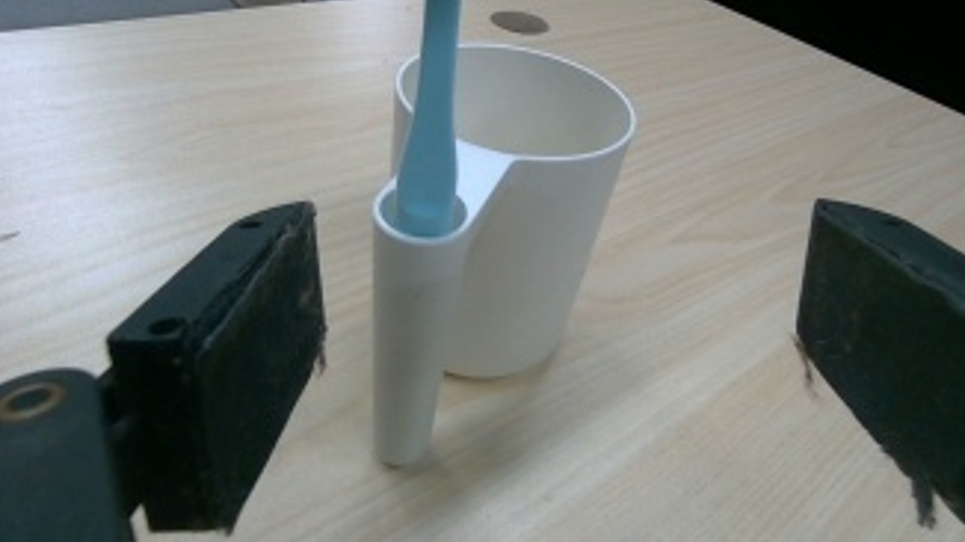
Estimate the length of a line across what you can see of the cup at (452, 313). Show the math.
Physical size ≈ 14.2 cm
Opposite edges: (400, 463), (544, 55)
Size in the image = √((544 − 400)² + (463 − 55)²) = 433 px
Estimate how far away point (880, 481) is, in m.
0.223
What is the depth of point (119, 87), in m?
0.347
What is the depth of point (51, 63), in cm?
35.7
